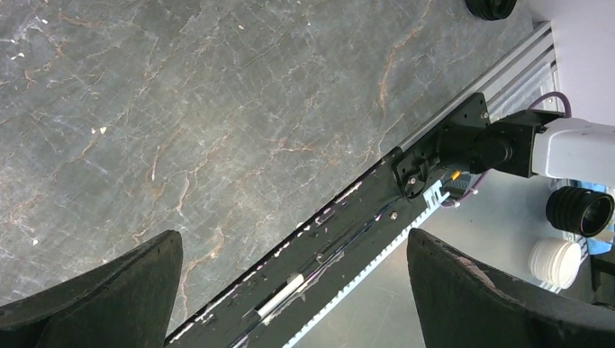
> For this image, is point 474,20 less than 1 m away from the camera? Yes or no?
Yes
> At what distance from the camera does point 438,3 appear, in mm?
525 mm
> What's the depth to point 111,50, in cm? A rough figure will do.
33 cm
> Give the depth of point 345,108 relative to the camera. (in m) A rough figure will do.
0.47 m
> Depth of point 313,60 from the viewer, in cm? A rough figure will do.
44 cm
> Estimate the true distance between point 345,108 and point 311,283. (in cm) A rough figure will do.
22 cm
